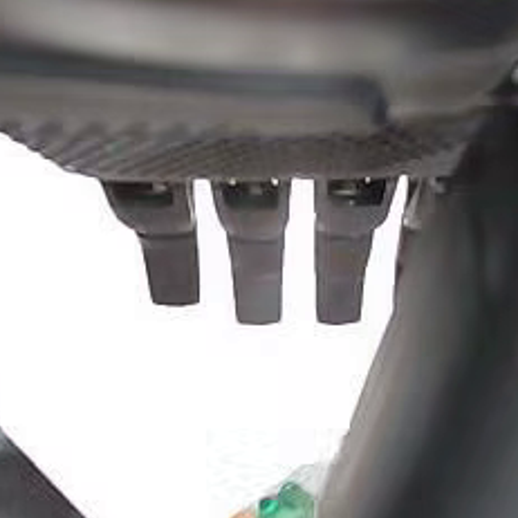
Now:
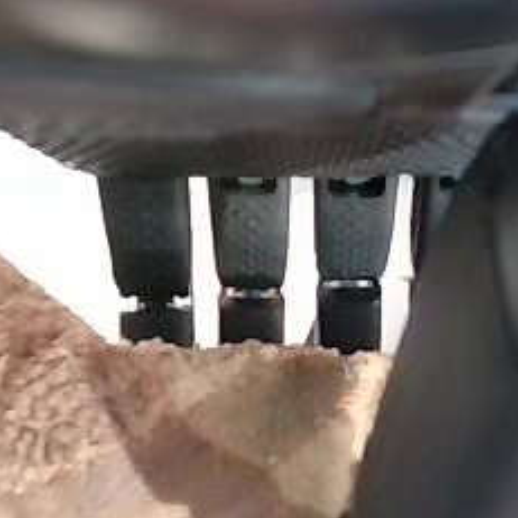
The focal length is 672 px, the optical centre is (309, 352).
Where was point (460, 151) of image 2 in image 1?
on the gripper
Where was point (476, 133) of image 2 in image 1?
on the gripper
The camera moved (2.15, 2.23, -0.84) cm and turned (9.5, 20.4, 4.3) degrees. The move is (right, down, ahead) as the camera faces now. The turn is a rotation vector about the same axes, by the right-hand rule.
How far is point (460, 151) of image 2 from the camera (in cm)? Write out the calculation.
Same point in image 1: it moves with the camera, so can't triangulate
Depth ≈ 7.6 cm
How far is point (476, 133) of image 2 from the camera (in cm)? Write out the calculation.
Same point in image 1: it moves with the camera, so can't triangulate
Depth ≈ 6.7 cm
